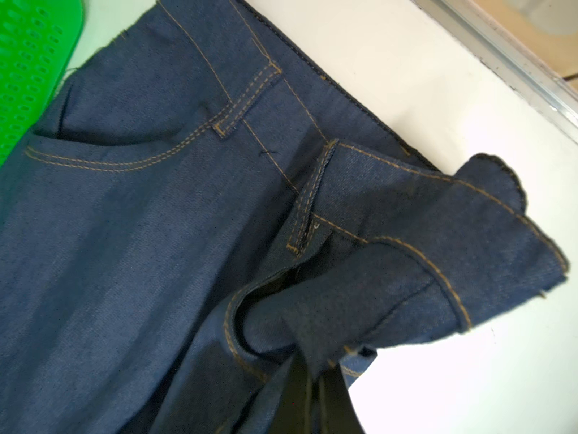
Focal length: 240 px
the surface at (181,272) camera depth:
6.8 in
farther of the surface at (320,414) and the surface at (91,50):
The surface at (91,50)
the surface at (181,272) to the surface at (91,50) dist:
7.1 in
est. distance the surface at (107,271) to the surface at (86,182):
2.3 in
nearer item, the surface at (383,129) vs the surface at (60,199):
The surface at (383,129)
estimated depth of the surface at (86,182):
7.1 in
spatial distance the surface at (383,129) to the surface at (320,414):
6.0 in
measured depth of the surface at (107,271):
7.1 in
